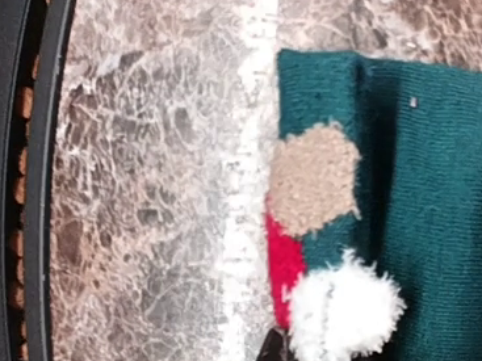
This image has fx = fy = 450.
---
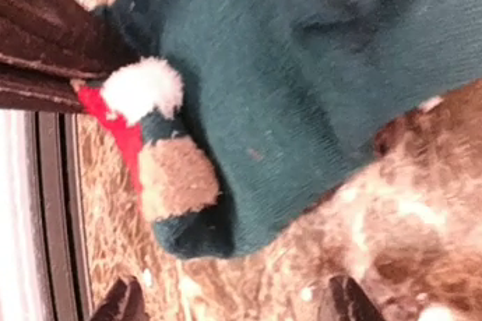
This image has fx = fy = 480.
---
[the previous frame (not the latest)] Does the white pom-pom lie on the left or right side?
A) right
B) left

A

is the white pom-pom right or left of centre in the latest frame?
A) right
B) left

B

